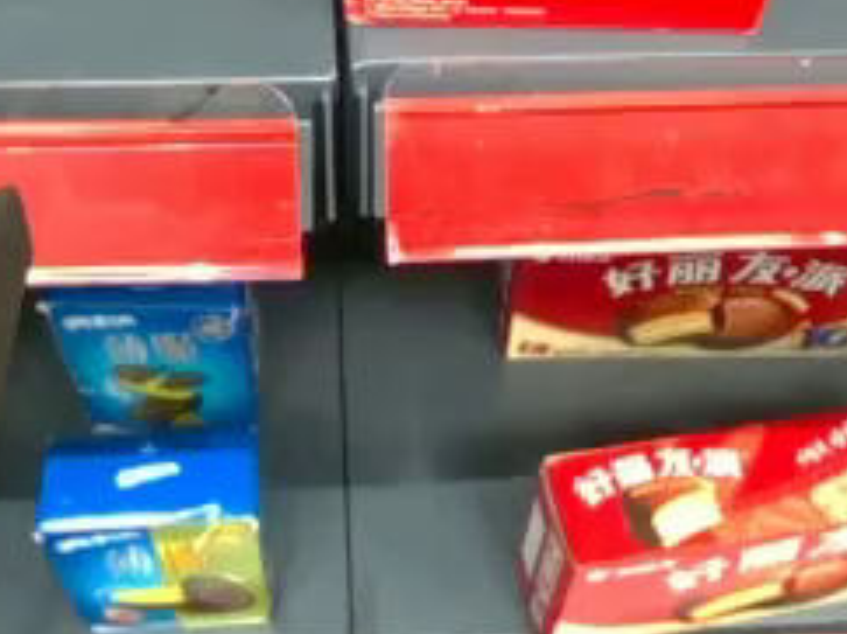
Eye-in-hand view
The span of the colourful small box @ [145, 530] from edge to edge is 9.5 cm.
